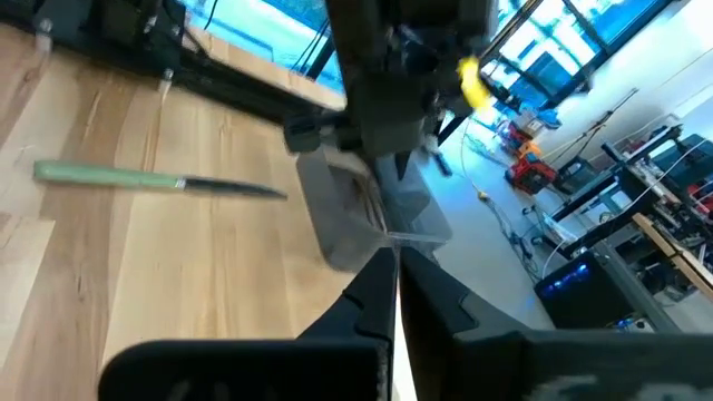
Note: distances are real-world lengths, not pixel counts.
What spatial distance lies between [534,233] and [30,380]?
12.107 feet

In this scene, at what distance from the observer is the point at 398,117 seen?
0.275m

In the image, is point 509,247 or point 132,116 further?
point 509,247

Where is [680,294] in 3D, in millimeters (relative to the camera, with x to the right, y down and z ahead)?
(2816, 837, 3185)

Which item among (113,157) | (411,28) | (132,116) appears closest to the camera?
(411,28)

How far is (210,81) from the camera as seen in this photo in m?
0.455

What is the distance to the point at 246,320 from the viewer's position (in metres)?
0.294

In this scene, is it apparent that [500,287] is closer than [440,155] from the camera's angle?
Yes

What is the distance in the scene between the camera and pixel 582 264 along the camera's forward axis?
2.536 metres

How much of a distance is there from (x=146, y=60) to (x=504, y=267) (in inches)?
104.02

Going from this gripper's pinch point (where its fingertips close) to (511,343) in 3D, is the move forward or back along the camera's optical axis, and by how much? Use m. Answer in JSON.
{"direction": "back", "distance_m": 0.068}

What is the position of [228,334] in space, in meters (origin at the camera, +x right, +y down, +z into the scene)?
(-0.105, 0.104, 0.278)

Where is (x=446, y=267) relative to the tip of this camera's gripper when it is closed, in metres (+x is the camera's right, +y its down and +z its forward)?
(0.479, 0.383, 2.052)

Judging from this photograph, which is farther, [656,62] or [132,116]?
[656,62]

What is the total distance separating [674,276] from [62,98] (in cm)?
368.8

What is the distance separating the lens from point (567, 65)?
13.699 ft

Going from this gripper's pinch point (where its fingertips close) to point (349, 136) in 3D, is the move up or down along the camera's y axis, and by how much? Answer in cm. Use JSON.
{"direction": "up", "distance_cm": 7.8}

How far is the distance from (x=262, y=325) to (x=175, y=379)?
0.286m

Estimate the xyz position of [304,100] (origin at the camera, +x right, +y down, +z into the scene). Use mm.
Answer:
(-94, -157, 565)

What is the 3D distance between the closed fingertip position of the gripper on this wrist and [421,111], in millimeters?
194

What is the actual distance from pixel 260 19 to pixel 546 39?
3.079 metres

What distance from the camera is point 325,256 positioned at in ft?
1.284

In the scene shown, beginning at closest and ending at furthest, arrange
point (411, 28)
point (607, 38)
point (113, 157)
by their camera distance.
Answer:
point (411, 28) < point (113, 157) < point (607, 38)

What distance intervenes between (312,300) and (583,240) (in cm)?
328.5

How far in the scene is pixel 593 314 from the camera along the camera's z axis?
2381mm

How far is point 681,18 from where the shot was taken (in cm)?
383.9

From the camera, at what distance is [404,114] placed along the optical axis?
10.88 inches
